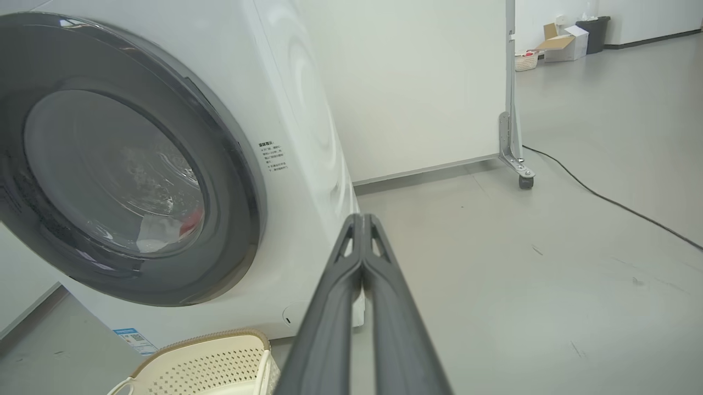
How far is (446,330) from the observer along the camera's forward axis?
57.3 cm

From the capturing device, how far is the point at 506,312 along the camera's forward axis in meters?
0.566

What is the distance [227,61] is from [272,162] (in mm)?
138

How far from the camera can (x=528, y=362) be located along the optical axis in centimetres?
47.6

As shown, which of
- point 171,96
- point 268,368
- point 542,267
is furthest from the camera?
point 542,267

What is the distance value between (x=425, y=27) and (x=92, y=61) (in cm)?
77.8

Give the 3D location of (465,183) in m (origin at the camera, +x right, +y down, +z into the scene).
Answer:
(0.446, -0.132, 1.049)

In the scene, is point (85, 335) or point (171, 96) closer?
point (171, 96)

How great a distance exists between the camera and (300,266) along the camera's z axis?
0.512 m

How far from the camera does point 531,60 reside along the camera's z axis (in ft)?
8.297

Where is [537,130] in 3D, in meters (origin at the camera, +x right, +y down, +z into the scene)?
(0.904, -0.422, 1.286)

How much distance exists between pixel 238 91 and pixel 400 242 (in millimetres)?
640

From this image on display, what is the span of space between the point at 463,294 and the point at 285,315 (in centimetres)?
41.5

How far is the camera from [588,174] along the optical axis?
34.90 inches

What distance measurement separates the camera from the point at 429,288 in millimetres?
678

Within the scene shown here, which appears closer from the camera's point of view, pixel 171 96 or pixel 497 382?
pixel 171 96

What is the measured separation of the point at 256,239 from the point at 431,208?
0.702m

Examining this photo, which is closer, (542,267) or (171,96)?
(171,96)

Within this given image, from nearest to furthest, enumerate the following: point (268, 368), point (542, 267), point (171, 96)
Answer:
1. point (171, 96)
2. point (268, 368)
3. point (542, 267)

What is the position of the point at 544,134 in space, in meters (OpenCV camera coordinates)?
(0.893, -0.385, 1.226)

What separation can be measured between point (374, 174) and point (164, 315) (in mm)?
786

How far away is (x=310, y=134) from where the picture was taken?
0.494 m

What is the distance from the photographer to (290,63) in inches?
17.52
